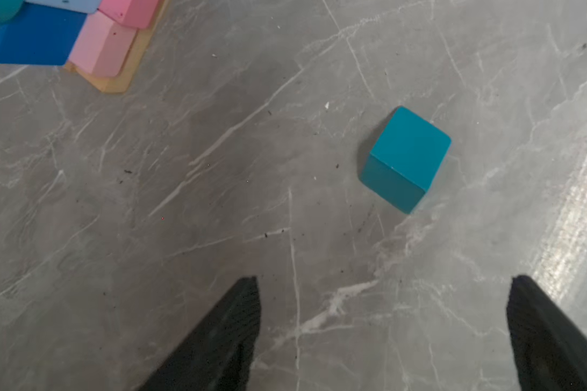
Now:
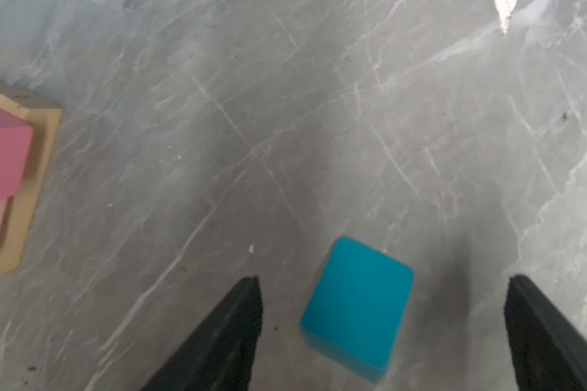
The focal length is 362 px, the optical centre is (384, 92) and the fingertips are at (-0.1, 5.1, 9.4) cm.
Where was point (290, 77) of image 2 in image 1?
out of view
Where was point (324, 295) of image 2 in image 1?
[389, 138]
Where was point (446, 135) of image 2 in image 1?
[495, 45]
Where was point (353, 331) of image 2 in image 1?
[408, 163]
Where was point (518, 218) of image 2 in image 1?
[535, 113]
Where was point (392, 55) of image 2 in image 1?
out of view
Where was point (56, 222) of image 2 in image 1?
[164, 61]
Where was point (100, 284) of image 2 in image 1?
[196, 115]
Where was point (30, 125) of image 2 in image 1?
out of view
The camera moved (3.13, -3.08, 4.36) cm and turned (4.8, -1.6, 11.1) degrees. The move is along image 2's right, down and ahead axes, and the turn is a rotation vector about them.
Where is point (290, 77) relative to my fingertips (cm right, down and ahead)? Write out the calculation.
In image 1: out of view, so can't triangulate
Depth: about 14.0 cm
Right of the camera = (x - centre x) * depth / focal length = (290 - 384) * 14.0 / 362 = -3.6 cm
Down from the camera = (y - centre y) * depth / focal length = (77 - 92) * 14.0 / 362 = -0.6 cm
Offset = (right, down, depth) - fingertips = (-3.6, -0.6, 14.0) - (-0.1, 5.1, 9.4) = (-3.5, -5.7, 4.6) cm
Is that point where the fingertips would close? no
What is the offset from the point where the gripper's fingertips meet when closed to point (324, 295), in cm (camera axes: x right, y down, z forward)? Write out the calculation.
In image 1: (389, 138)
Lens distortion: small
Corrected for the turn = (389, 138) rotated by (-4.8, 1.6, -11.1) degrees = (411, 166)
Shift in y = 166 - 295 = -129 px
Pixels from centre = 166 - 92 = 74 px
Depth = (focal length * move down - pixels from centre * move ahead) / shift = (362 * (-3.08) - 74 * 4.36) / (-129) = (-1114.96 - 322.64) / (-129) = -1437.6 / (-129) = 11.1 cm
Right of the camera: about -1.8 cm
Down from the camera: about 5.8 cm
Offset = (right, down, depth) - fingertips = (-1.8, 5.8, 11.1) - (-0.1, 5.1, 9.4) = (-1.7, 0.7, 1.7) cm
Is that point where the fingertips would close? maybe
